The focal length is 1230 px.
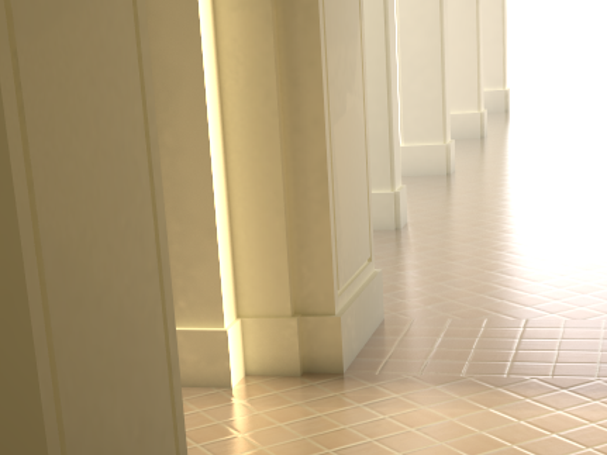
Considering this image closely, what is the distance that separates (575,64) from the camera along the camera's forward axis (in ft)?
116

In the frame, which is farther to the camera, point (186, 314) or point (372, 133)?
point (372, 133)

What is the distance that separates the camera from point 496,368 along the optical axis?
28.8 ft

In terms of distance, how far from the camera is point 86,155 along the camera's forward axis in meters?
4.88

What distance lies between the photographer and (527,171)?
17.4 metres

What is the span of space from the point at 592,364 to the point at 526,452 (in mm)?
1769

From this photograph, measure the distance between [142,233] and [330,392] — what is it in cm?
338

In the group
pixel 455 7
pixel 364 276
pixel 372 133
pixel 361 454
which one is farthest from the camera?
pixel 455 7

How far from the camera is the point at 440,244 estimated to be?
1306cm

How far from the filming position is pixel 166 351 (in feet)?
18.7

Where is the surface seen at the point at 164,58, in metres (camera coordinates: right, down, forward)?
(-0.94, -1.12, 8.40)

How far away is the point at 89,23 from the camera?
16.2 feet

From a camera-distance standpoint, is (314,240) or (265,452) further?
(314,240)

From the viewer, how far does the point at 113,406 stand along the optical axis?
506 centimetres

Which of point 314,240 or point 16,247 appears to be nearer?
point 16,247

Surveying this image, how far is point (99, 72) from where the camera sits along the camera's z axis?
5.02 metres

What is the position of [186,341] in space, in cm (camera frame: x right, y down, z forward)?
(-83, 81, 871)

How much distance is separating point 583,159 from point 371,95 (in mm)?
5373

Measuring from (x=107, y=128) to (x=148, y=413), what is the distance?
128 centimetres

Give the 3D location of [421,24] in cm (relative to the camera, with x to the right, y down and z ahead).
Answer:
(158, -271, 1734)

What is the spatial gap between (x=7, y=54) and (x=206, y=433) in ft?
13.2

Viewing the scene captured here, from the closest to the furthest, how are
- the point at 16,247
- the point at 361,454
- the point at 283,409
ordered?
the point at 16,247, the point at 361,454, the point at 283,409

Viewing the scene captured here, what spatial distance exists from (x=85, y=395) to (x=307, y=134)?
4.17 m
